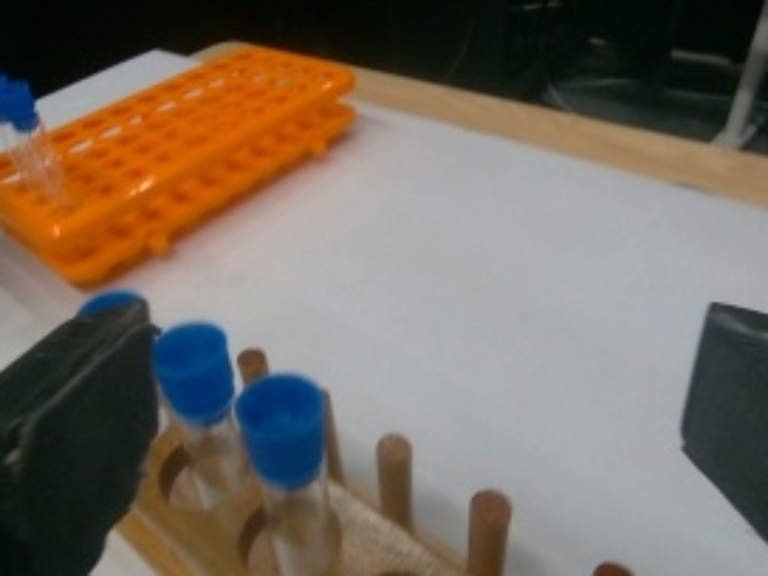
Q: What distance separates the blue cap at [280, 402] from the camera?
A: 0.116 m.
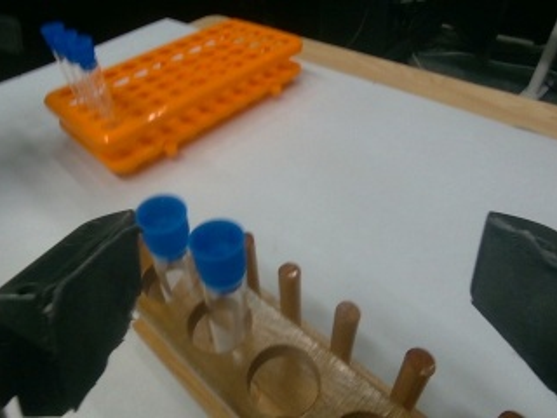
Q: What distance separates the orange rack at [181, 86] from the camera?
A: 0.348 m.
